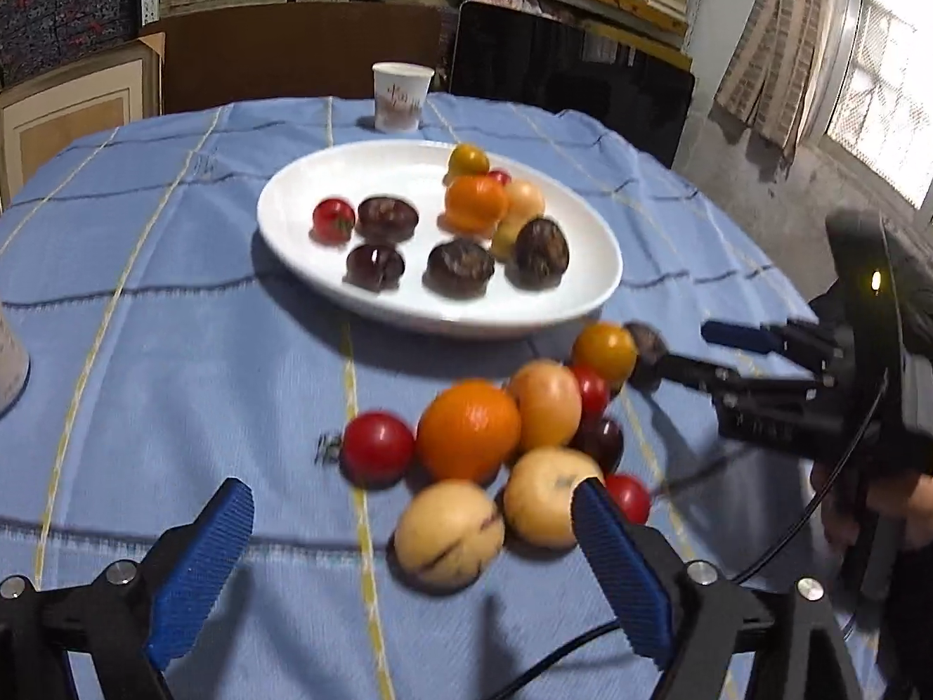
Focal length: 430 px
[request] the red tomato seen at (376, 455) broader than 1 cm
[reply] yep
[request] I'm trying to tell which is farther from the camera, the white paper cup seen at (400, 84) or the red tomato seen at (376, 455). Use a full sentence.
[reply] Between the white paper cup seen at (400, 84) and the red tomato seen at (376, 455), the greater distance from the camera belongs to the white paper cup.
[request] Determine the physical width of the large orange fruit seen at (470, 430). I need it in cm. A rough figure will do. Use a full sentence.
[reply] To grasp the large orange fruit seen at (470, 430), the gripper must open about 4 cm.
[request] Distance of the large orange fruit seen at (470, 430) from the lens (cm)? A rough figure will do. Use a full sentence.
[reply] From the lens, the large orange fruit seen at (470, 430) is about 16 cm away.
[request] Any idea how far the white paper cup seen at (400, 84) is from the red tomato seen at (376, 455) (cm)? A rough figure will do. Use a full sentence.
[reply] distance from the white paper cup seen at (400, 84) to the red tomato seen at (376, 455) is roughly 43 cm
